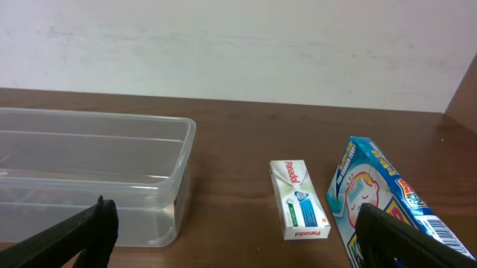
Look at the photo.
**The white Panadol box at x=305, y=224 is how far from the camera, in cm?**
27.0 cm

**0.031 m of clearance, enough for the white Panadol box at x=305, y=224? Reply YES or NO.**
NO

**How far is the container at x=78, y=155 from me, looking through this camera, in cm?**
33.8 cm

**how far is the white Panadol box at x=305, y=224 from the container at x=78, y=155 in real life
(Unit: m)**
0.316 m

